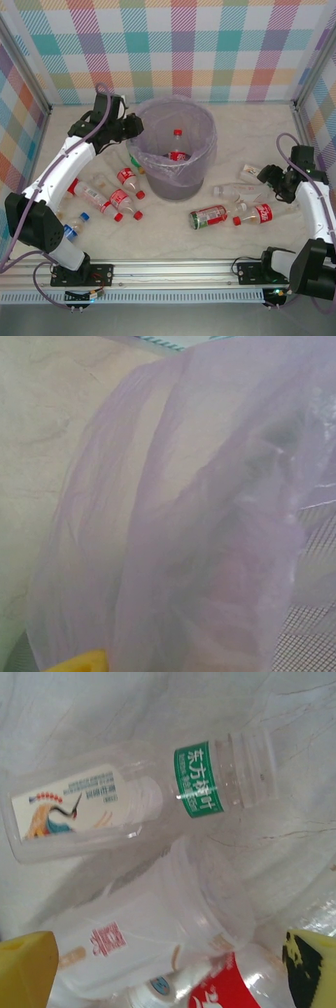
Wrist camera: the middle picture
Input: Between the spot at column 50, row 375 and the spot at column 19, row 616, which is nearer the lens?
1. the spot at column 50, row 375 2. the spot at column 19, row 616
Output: 2.
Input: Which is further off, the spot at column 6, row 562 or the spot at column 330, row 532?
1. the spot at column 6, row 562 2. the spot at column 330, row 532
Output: 1.
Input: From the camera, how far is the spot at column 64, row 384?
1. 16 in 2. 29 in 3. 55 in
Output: 1.
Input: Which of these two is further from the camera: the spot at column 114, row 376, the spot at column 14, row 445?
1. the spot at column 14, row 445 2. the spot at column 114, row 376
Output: 2.
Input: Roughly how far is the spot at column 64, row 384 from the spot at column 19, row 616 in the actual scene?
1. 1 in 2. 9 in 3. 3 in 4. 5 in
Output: 2.
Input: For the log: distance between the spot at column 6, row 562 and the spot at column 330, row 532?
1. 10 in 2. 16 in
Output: 1.
